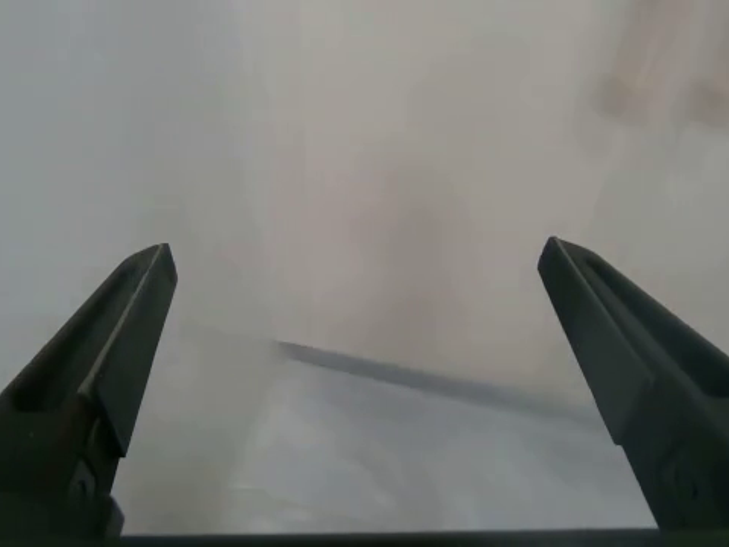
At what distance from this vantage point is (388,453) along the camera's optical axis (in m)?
0.767

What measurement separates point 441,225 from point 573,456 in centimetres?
43.9

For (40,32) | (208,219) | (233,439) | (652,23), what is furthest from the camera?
(233,439)

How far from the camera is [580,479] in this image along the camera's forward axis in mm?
751

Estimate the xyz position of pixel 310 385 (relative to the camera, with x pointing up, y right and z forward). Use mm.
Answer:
(-191, -93, 850)

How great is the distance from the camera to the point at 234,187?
55.7 cm

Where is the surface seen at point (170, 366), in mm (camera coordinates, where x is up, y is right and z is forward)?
(-96, -200, 500)

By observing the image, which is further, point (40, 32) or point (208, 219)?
point (208, 219)

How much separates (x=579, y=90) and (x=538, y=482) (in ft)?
1.786

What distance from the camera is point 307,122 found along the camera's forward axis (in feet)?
1.829

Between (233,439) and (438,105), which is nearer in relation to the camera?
(438,105)

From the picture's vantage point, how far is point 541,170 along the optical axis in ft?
1.766

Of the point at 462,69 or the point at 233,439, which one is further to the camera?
the point at 233,439

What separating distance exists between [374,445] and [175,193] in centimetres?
50.8

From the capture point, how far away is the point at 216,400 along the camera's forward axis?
59.4 centimetres

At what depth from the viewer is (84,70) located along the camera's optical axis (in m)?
0.327

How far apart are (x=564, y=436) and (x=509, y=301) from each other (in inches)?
11.54

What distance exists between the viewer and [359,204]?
2.000ft

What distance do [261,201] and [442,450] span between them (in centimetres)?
46.5

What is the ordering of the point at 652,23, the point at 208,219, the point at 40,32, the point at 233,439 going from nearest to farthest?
the point at 40,32 → the point at 652,23 → the point at 208,219 → the point at 233,439

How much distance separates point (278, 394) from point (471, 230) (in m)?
0.398

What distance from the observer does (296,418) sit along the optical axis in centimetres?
80.1

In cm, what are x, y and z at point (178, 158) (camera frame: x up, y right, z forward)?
(10.4, -16.9, 44.5)
